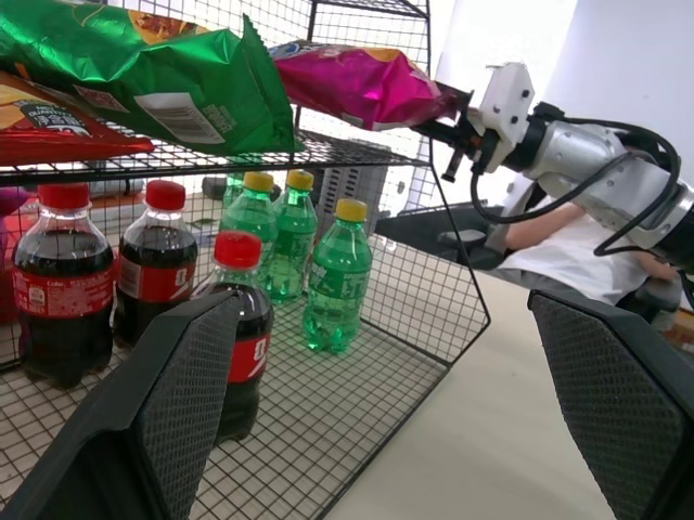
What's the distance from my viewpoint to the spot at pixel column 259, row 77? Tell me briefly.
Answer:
Approximately 6.5 inches.
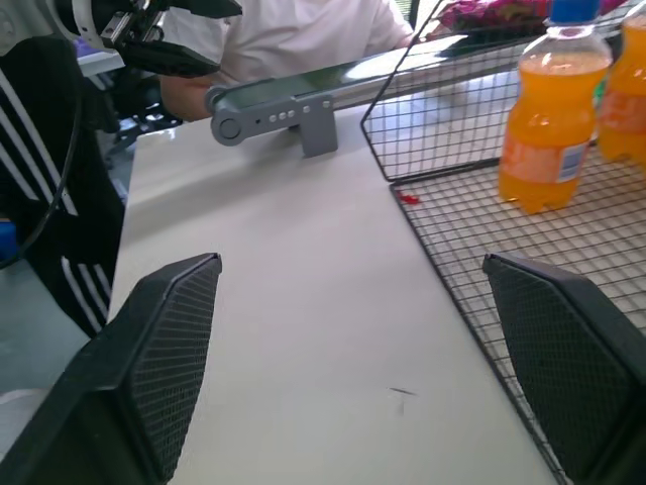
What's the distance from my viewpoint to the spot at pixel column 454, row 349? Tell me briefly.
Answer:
Approximately 9.7 inches.
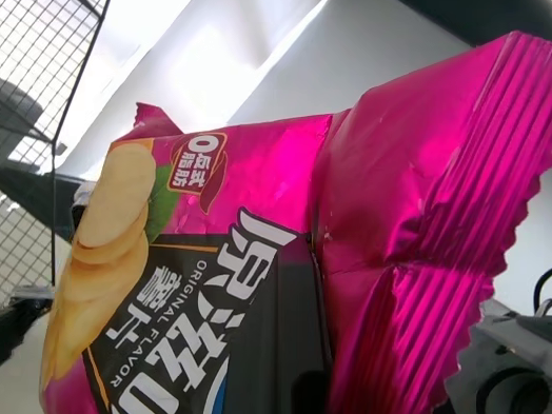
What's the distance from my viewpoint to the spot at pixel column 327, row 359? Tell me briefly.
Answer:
Approximately 2.5 inches.
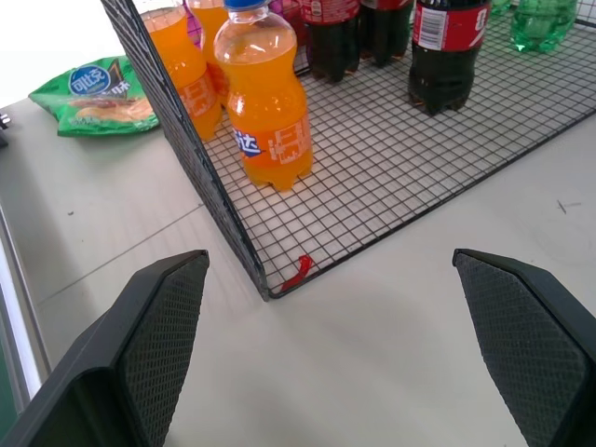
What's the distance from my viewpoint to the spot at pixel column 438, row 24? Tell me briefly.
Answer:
Approximately 11.5 inches.
